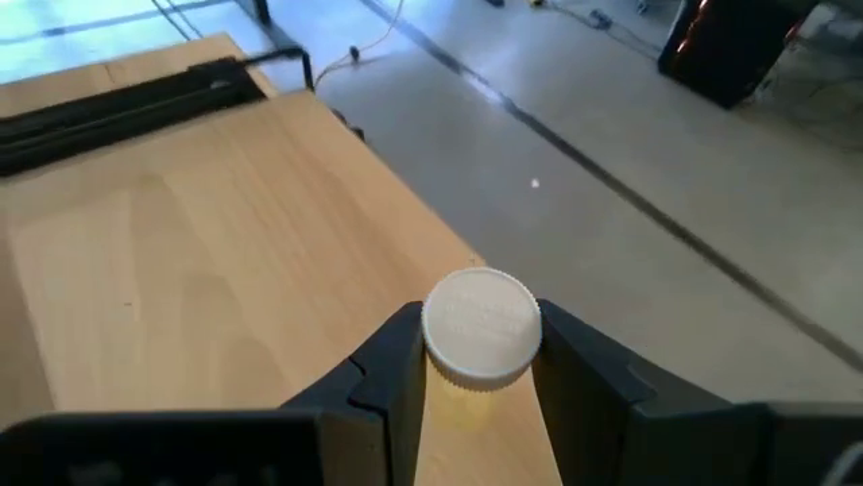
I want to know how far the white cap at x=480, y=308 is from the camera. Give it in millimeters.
The white cap at x=480, y=308 sits about 94 mm away.

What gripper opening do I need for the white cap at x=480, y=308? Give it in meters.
0.025 m

